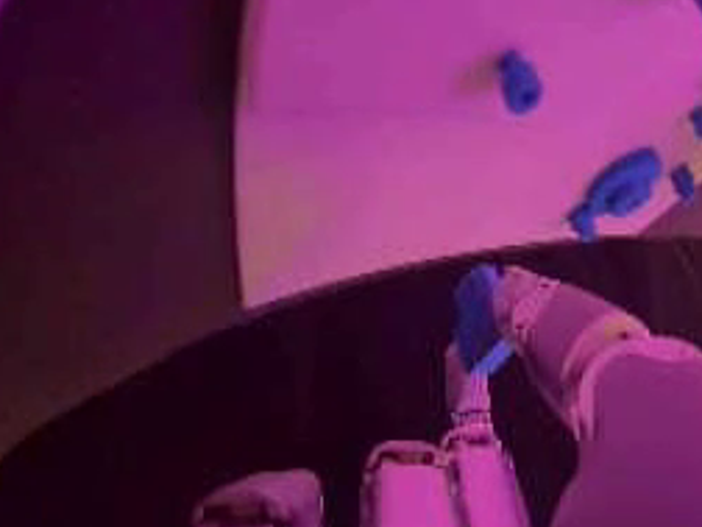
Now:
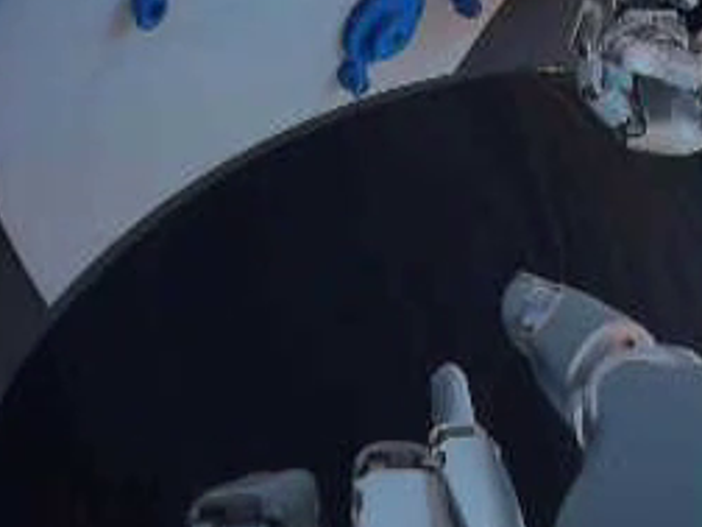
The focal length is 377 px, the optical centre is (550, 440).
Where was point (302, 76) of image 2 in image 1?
[547, 206]
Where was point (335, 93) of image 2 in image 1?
[561, 227]
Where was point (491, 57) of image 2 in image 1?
[673, 226]
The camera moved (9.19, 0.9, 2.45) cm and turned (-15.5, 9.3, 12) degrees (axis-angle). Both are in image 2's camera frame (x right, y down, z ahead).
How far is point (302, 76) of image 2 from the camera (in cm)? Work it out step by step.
Match in image 1: (547, 206)
Lens distortion: too large to triangulate
Depth ≈ 17.0 cm
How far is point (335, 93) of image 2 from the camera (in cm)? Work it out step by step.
Match in image 1: (561, 227)
Lens distortion: too large to triangulate
Depth ≈ 21.4 cm
